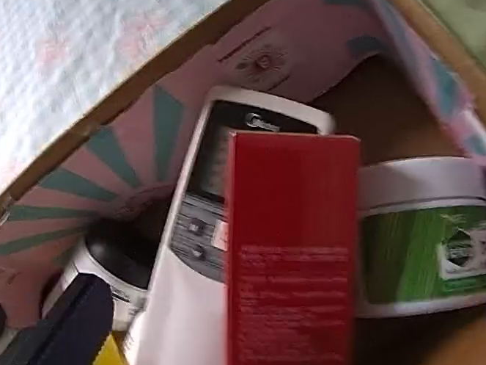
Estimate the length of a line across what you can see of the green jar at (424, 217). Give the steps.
Actual size ≈ 5.7 cm
Endpoints: (421, 156), (430, 313)
Size in pixels = √((430 − 421)² + (313 − 156)²) = 157 px
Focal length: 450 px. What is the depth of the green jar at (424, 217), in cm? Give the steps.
Distance from the camera = focal length × actual size / size in pixels = 450 × 5.7 / 157 = 16.3 cm
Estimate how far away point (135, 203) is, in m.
0.251
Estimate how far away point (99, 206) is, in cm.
23.6
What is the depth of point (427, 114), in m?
0.224
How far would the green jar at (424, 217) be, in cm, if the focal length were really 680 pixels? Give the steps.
Distance from the camera = focal length × actual size / size in pixels = 680 × 5.7 / 157 = 24.7 cm
